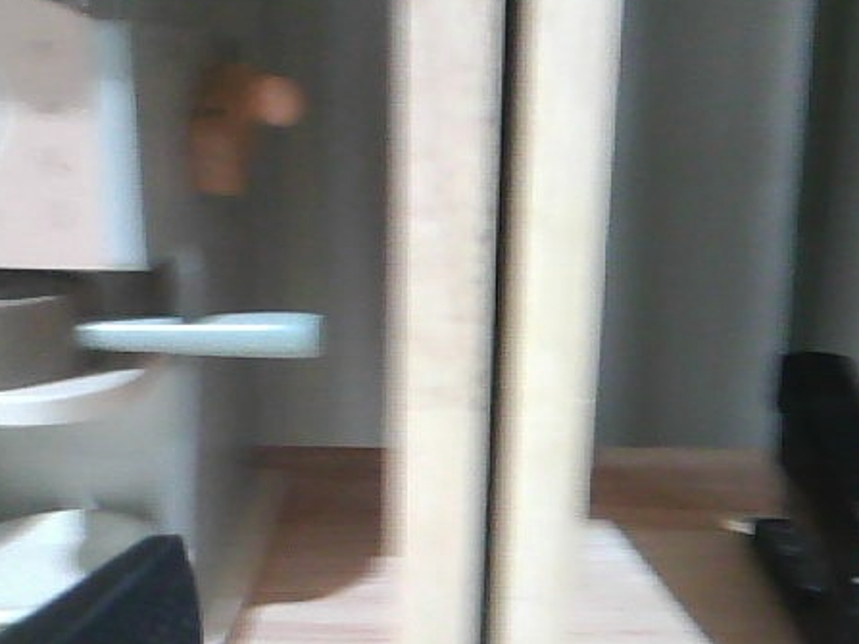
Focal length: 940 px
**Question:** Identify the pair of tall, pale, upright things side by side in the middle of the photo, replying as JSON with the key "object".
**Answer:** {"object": "wooden posts"}

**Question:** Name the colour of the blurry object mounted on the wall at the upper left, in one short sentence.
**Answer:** The object is orange.

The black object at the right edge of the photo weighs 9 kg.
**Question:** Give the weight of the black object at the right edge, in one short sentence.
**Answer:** The black object weighs 9 kg.

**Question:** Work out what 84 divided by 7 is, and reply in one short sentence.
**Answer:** 84 divided by 7 is 12.

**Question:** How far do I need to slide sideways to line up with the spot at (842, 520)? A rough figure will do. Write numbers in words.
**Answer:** Right by ten centimetres.

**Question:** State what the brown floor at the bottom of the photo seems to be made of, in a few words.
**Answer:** Wood or wood-look material

